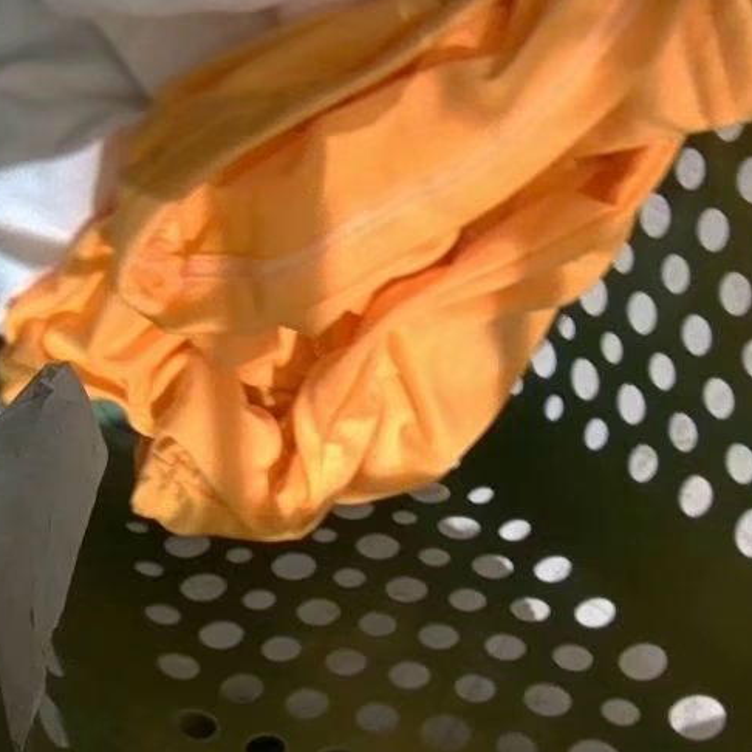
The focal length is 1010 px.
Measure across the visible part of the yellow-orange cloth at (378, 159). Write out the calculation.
Physical size: about 11.7 cm
Edge pixels: (252, 44), (551, 318)
Apparent size = sqrt((551 - 252)^2 + (318 - 44)^2) = 406 px
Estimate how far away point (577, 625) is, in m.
0.337
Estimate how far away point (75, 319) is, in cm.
30.3
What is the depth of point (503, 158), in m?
0.262
